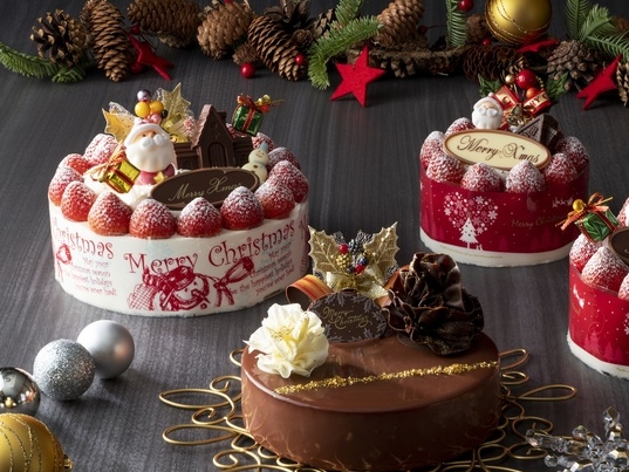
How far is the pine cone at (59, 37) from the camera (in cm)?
177.5
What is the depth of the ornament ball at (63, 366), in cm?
125.7
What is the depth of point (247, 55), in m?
1.759
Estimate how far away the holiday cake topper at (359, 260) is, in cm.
123.4
